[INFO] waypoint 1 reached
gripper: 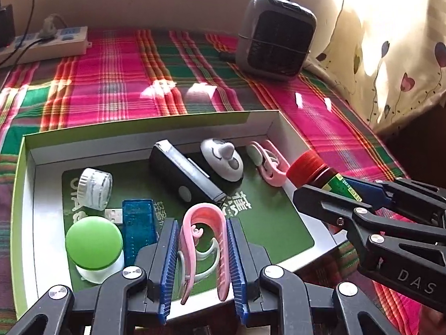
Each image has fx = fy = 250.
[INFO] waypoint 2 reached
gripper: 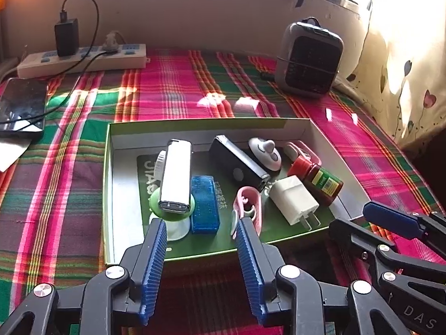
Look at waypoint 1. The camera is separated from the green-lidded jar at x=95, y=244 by 12.0 cm.
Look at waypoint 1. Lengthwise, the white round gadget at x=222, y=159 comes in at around 4.3 cm.
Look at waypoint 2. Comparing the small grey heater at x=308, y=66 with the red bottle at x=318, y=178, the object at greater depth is the small grey heater.
